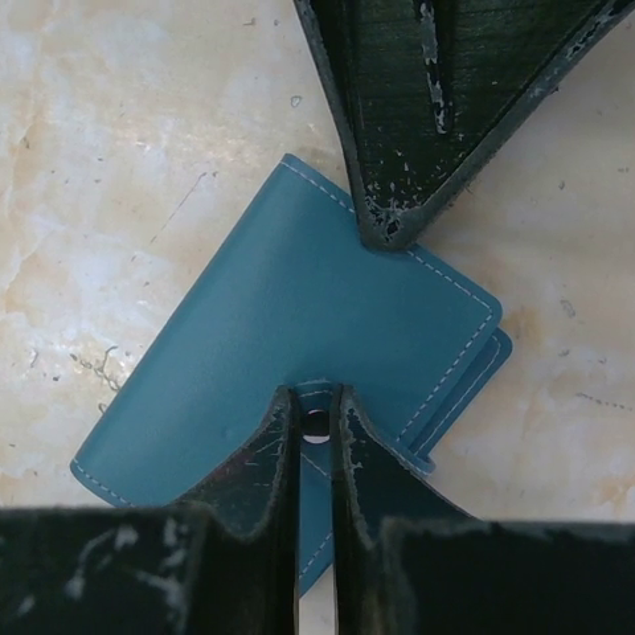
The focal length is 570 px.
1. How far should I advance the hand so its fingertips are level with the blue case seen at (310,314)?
0.018 m ahead.
